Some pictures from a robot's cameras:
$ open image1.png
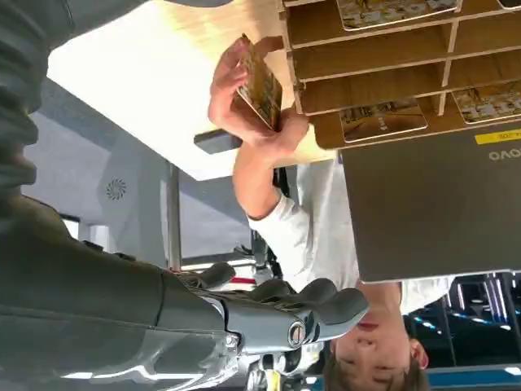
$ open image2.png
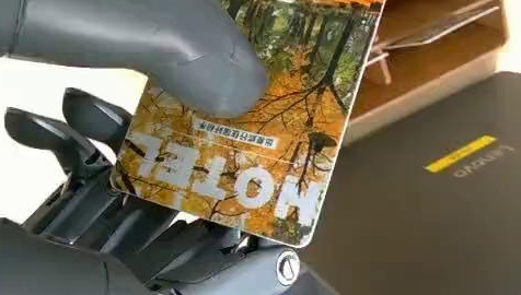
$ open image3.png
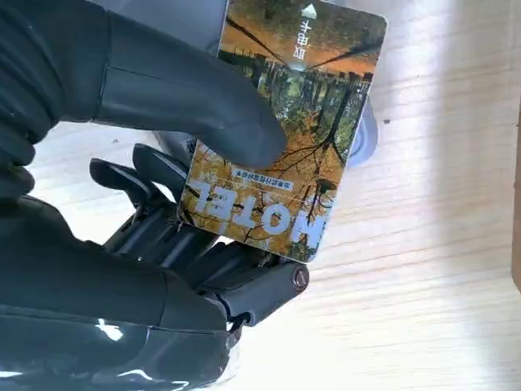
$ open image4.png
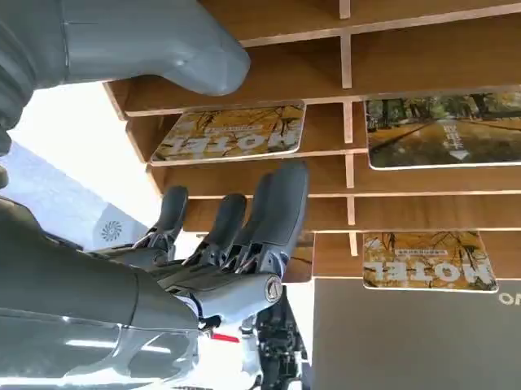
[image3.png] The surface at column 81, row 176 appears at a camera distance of 0.205 m.
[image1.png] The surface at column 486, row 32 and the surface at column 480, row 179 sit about 0.181 m from each other.
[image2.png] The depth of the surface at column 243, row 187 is 0.123 m.
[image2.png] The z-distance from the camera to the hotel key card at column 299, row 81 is 0.123 m.
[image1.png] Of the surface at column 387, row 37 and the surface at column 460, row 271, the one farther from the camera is the surface at column 460, row 271.
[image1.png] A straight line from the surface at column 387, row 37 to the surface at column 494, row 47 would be 0.064 m long.
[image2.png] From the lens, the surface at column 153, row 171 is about 0.129 m away.
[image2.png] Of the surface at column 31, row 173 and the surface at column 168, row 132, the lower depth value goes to the surface at column 168, row 132.
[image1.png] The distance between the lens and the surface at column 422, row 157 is 0.378 m.
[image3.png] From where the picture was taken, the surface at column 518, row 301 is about 0.203 m away.
